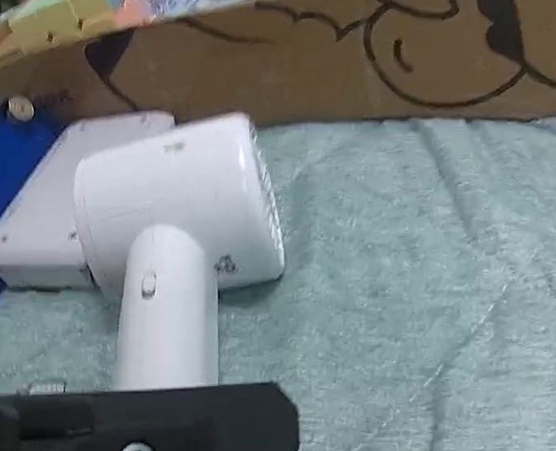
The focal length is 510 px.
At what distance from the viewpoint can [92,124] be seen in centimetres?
23.1

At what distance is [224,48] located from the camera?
8.02 inches

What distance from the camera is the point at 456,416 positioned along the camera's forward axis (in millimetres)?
124

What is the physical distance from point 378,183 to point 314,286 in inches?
2.16

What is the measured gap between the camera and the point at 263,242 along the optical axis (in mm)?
145

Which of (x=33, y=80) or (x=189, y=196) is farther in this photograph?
(x=33, y=80)

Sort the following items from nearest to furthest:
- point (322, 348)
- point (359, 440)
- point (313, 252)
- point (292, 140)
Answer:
point (359, 440) → point (322, 348) → point (313, 252) → point (292, 140)

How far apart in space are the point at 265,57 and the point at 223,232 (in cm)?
9.7

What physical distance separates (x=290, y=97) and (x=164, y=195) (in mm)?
97

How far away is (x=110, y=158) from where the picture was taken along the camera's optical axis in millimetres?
151

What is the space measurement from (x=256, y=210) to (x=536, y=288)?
9.5cm

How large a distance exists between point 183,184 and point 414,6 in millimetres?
119

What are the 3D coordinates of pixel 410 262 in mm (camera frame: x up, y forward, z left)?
(-11, 163, -45)

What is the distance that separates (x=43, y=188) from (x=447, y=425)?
0.585ft

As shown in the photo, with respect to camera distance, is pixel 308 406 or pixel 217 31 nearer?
pixel 308 406

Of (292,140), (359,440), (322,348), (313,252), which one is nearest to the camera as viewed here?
(359,440)

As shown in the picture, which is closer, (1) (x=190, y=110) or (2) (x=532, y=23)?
(2) (x=532, y=23)

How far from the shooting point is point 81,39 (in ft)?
0.677

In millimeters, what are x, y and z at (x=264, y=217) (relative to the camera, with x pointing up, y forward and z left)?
(2, 144, 4)

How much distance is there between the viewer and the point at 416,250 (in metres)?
0.167

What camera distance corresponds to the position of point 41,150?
22.2 cm

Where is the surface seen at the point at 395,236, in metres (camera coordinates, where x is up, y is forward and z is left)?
(-0.003, 0.173, -0.041)

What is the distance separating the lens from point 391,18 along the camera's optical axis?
18.6 cm
